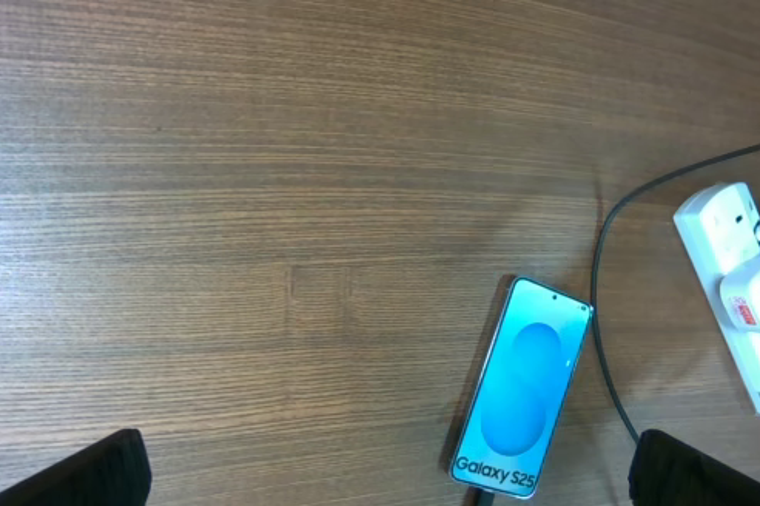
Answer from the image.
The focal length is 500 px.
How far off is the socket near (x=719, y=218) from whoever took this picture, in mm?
374 mm
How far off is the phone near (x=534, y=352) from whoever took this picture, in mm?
349 mm
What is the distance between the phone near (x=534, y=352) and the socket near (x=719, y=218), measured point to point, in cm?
17.8 cm
